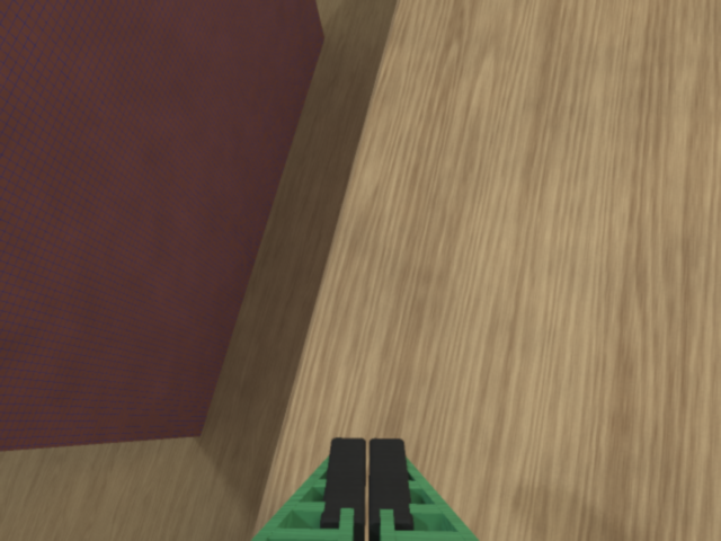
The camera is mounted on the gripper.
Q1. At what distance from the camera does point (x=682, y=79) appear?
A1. 0.213 meters.

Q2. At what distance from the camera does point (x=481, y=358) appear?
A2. 0.188 meters.

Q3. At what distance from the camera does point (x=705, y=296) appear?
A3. 0.185 meters.

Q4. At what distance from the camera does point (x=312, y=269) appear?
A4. 0.979 meters.

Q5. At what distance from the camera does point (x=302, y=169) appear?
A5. 1.049 meters.

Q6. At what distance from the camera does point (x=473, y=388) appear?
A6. 0.185 meters.

